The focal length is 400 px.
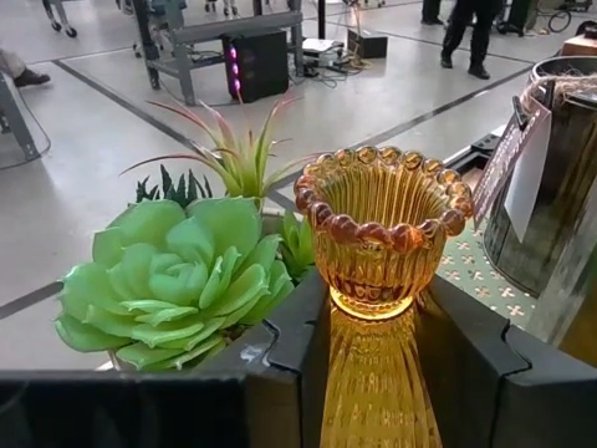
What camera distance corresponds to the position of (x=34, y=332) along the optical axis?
1.451 meters

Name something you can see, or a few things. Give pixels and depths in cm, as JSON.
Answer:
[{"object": "amber holder", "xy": [382, 250], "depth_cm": 8.0}]

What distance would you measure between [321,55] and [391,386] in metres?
4.286

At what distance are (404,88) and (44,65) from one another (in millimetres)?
3572

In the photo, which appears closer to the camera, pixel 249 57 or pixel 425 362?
pixel 425 362

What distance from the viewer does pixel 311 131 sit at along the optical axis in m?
2.888

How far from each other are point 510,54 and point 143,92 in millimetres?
3977

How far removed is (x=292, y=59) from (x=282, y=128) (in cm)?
118.7

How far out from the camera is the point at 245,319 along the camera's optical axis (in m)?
0.170

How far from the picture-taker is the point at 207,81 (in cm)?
352.9

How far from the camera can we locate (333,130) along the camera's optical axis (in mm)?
2904

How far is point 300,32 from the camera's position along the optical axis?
11.974ft

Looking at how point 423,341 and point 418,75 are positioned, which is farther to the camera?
point 418,75

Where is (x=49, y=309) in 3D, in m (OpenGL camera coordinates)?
(-0.900, -0.310, -1.537)

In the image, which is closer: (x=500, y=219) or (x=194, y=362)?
(x=194, y=362)

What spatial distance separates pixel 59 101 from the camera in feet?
11.262

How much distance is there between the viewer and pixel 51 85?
376.0 centimetres

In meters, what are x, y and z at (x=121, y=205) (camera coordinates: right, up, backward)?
(-0.900, 0.092, -2.147)
